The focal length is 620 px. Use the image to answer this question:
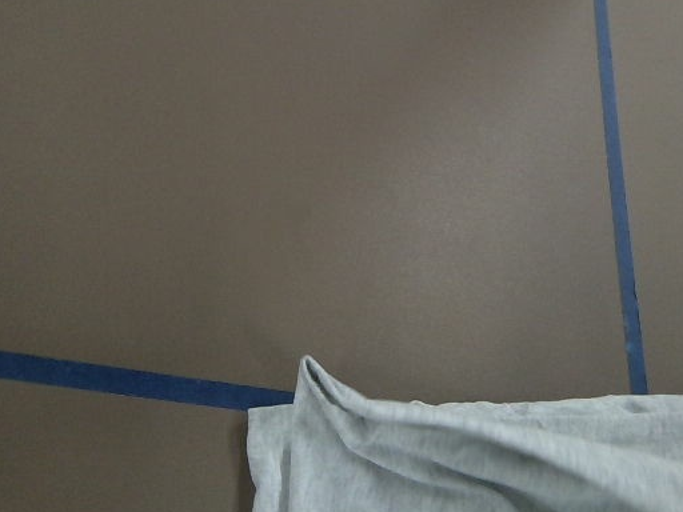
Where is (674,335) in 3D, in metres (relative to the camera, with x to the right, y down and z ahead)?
(0.171, 0.041, 0.315)

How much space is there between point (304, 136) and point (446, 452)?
6.26 inches

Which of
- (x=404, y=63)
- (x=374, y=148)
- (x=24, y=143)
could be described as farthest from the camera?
(x=404, y=63)

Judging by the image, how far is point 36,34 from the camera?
11.32 inches

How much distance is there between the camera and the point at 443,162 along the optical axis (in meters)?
0.318

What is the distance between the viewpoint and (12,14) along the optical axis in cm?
28.8

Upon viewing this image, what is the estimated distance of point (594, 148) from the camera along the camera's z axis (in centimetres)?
34.7

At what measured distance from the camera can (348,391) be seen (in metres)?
0.251

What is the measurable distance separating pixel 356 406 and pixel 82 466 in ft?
0.340

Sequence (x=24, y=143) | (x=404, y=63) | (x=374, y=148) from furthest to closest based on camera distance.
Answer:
(x=404, y=63)
(x=374, y=148)
(x=24, y=143)

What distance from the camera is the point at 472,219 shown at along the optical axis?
0.310m

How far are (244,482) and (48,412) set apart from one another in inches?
3.04

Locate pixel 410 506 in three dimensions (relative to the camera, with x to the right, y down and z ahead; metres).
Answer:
(0.027, 0.099, 0.246)

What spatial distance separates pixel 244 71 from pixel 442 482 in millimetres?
212

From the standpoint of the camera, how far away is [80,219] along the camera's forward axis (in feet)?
0.858

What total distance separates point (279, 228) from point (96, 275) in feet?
0.259

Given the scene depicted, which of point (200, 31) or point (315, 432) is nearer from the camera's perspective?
point (315, 432)

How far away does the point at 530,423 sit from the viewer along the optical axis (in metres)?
0.273

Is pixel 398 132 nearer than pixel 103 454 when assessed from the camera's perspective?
No

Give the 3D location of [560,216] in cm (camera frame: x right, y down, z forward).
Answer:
(11.6, -2.1, 32.4)

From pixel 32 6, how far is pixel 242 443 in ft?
0.732

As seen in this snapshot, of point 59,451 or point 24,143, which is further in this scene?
point 24,143

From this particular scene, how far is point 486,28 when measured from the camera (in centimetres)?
36.0
